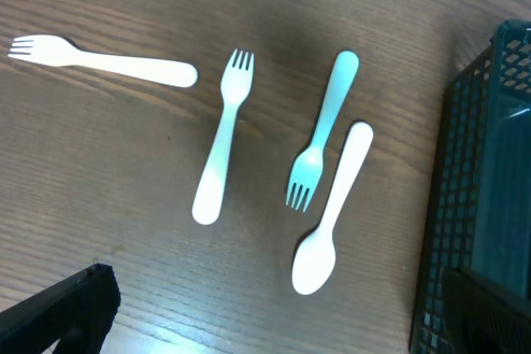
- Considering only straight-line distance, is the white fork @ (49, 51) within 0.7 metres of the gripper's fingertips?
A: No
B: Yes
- B
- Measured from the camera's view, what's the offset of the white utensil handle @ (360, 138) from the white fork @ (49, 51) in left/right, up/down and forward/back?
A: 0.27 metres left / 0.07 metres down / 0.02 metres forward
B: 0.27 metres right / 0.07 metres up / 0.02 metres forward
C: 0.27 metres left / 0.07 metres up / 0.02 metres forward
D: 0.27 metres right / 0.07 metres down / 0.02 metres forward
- D
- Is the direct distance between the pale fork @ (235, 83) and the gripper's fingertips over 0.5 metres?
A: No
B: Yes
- A
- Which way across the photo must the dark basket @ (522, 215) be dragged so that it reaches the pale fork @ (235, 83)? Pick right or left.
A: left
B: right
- A
